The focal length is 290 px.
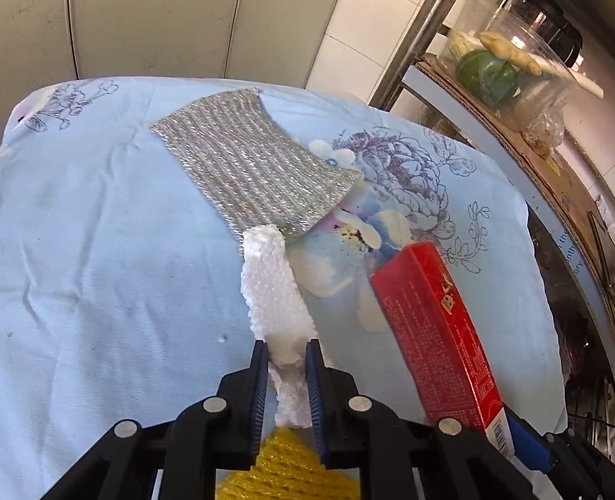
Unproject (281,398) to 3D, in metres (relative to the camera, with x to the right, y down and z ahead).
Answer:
(-0.011, 0.066, 0.119)

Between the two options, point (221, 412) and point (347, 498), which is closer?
point (221, 412)

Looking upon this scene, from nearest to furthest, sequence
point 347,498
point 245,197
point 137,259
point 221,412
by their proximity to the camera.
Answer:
point 221,412
point 347,498
point 137,259
point 245,197

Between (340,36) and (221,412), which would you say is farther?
(340,36)

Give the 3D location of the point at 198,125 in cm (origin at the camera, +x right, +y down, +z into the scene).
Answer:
(-7.2, -8.6, 17.7)

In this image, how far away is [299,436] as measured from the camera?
4.44 inches

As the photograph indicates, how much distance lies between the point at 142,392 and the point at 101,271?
66mm

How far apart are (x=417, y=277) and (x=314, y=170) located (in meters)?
0.092

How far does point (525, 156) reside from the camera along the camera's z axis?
319mm

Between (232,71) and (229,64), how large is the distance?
36 mm

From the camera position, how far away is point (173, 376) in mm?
115

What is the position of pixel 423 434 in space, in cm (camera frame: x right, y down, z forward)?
(3.5, 5.2, 6.8)

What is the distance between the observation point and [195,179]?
0.162 m

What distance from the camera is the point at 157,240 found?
14.5cm

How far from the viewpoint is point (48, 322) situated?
0.335ft

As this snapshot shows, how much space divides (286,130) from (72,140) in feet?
0.546

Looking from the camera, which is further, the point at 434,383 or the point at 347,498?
the point at 434,383

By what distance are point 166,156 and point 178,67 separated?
0.601 meters

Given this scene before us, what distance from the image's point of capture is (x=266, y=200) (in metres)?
0.170

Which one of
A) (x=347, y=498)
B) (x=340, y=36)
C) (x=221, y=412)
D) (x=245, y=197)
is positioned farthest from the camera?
(x=340, y=36)

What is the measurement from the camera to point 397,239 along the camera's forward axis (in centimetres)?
19.9

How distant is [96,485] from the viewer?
0.127ft
